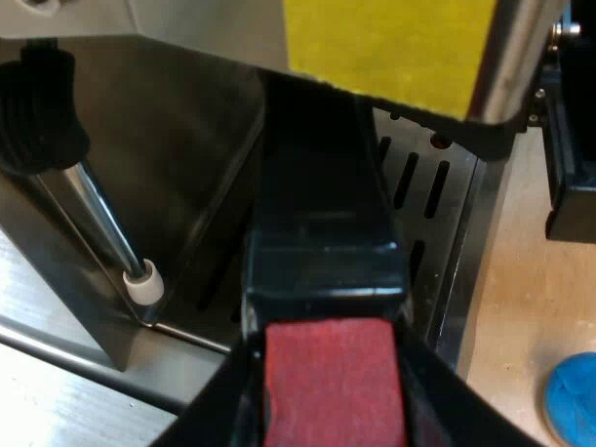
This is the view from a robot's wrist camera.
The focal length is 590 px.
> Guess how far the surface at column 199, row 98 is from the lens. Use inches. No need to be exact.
10 in
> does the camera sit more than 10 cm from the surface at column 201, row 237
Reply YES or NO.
YES
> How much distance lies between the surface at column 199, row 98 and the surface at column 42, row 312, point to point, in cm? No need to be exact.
12 cm
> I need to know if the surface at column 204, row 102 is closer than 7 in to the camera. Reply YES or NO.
NO
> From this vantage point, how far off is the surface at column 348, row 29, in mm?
78 mm
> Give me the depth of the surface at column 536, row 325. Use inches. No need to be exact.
12 in
